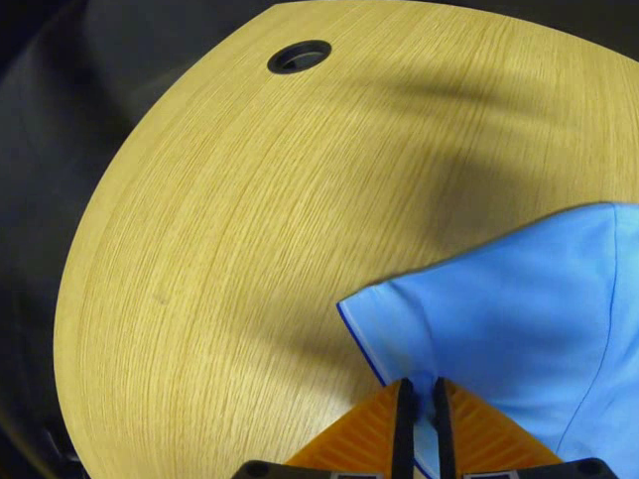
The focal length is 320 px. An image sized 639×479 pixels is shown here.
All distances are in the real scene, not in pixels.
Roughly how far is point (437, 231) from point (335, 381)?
0.349ft

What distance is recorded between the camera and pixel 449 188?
0.549 ft

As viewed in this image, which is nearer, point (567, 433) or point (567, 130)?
point (567, 433)

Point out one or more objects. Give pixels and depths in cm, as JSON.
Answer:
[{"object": "light blue polo shirt", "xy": [582, 331], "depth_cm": 11.1}]

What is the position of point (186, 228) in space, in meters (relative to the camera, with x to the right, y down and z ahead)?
(-0.099, -0.010, 0.217)

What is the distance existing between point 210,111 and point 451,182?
22.2 centimetres

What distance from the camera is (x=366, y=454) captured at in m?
0.08

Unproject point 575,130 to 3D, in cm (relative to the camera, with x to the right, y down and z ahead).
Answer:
(16.5, -9.2, 15.3)

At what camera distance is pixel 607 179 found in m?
0.14

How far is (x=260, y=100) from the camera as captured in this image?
241mm

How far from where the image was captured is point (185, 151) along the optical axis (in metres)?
0.25

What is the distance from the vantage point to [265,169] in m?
0.21

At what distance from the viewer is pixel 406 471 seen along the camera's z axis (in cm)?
6.6

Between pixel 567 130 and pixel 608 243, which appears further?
pixel 567 130

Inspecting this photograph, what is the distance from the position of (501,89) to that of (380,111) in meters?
0.09

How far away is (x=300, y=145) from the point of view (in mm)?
209

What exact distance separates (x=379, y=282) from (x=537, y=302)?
8.3 centimetres

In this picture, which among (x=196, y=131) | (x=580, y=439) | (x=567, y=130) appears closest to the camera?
(x=580, y=439)
